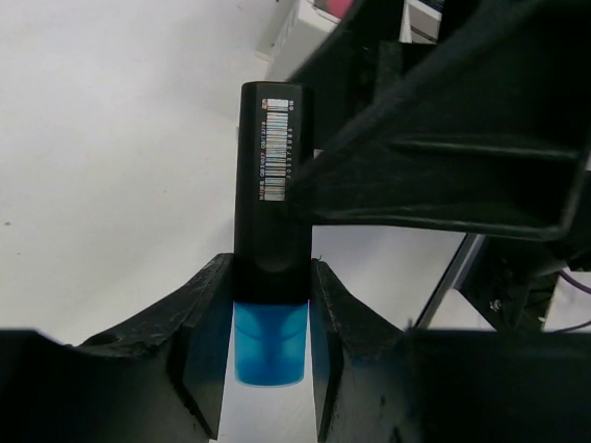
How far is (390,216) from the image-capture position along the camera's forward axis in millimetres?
119

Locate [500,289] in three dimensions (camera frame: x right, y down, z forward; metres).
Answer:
(0.222, 0.074, 0.442)

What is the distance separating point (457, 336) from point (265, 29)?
45.4 centimetres

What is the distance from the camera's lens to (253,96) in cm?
13.2

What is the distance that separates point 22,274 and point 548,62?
0.967ft

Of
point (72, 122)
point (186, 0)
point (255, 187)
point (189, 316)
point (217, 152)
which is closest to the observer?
point (189, 316)

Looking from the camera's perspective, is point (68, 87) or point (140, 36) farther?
point (140, 36)

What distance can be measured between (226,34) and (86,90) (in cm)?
17.1

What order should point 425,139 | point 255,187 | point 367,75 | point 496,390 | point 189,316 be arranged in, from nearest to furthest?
point 496,390 < point 189,316 < point 425,139 < point 255,187 < point 367,75

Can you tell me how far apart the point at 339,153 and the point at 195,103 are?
0.303 m

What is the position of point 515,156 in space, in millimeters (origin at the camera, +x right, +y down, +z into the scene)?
(60, -18, 112)

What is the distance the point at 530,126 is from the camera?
0.115m

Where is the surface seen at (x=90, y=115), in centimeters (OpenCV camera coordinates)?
(-16.6, -8.5, 32.5)

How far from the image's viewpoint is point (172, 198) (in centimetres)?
32.7

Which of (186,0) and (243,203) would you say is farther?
(186,0)

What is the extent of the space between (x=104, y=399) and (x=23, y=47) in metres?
0.392

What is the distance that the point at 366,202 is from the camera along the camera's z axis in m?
0.117

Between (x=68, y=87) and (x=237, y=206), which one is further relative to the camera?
(x=68, y=87)

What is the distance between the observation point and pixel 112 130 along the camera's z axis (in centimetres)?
32.9

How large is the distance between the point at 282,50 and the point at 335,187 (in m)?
0.240

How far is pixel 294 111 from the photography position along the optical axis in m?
0.134

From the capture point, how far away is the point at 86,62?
0.345 metres

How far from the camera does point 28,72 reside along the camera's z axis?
31.8cm
